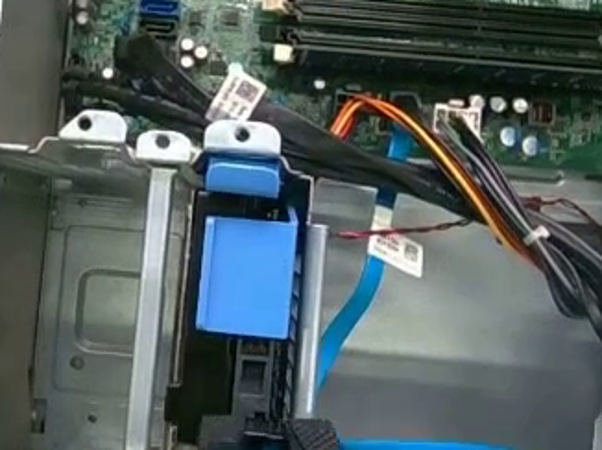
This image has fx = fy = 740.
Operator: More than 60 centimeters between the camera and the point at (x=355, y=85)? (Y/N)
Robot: N
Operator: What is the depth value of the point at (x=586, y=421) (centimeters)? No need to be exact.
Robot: 34 centimeters
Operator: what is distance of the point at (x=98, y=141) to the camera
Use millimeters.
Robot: 163 millimeters
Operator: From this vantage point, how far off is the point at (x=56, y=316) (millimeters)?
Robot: 312 millimeters
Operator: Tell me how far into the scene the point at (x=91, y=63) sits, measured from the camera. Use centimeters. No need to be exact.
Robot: 30 centimeters
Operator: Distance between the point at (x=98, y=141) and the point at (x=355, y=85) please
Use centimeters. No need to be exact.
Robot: 15 centimeters
